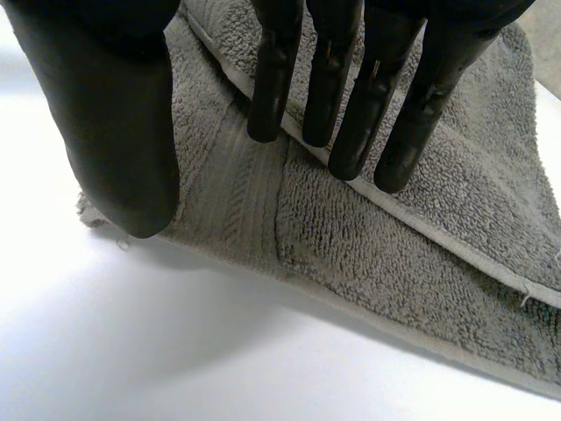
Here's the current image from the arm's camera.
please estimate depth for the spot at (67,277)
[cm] 13.1
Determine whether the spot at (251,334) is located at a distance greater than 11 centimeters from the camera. yes
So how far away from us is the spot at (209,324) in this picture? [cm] 13.4
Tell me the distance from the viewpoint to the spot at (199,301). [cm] 13.8
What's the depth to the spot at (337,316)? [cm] 14.8
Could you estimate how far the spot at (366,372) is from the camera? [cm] 14.0
